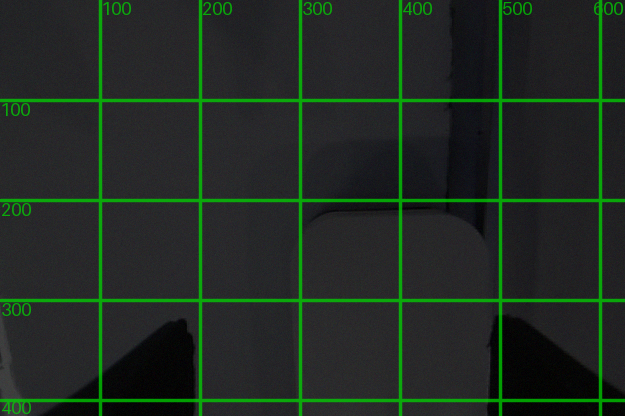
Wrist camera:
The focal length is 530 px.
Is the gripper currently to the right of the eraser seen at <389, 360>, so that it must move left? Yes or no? No.
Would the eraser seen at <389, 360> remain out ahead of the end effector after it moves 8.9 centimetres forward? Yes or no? No.
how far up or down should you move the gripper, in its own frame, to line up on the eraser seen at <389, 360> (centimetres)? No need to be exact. 4 centimetres down.
